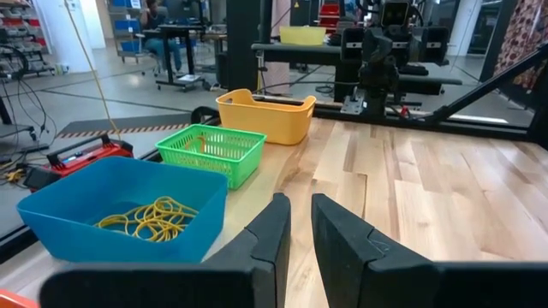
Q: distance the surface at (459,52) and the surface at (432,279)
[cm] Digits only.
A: 634.6
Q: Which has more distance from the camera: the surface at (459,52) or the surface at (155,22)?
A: surface at (459,52)
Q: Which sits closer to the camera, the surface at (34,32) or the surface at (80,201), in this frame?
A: surface at (80,201)
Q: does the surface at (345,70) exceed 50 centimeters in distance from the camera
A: Yes
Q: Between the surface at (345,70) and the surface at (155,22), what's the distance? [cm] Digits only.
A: 426.0
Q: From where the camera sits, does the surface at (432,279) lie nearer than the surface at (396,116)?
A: Yes
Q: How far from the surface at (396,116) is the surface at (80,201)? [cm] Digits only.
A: 68.5
